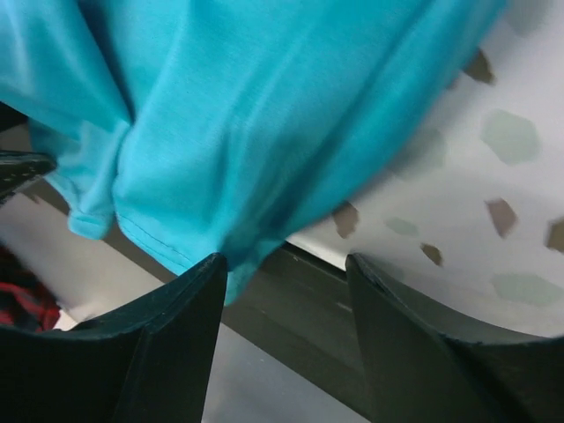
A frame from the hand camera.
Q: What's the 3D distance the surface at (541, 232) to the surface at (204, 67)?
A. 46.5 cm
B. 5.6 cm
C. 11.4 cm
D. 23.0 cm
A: C. 11.4 cm
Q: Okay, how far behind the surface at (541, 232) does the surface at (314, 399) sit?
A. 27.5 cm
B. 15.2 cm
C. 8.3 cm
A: B. 15.2 cm
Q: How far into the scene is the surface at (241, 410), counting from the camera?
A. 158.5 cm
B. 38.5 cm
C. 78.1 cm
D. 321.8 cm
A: B. 38.5 cm
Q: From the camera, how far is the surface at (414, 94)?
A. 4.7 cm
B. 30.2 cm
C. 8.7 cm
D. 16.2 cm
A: C. 8.7 cm
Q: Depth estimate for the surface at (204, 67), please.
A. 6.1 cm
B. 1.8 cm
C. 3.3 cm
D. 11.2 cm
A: D. 11.2 cm
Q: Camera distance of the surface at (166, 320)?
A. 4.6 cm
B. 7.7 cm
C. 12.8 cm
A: B. 7.7 cm
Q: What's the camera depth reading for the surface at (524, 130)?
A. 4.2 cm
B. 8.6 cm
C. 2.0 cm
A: B. 8.6 cm
